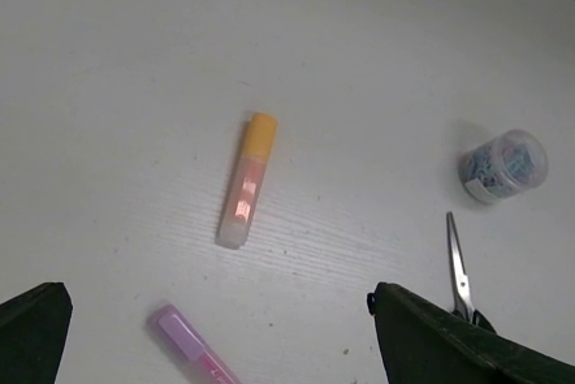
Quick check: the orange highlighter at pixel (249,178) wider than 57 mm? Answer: no
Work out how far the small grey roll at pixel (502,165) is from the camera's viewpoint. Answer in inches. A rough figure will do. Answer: about 18 in
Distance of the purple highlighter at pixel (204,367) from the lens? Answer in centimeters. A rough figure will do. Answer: about 38 cm
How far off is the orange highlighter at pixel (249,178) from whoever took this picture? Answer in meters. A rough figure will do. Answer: about 0.42 m
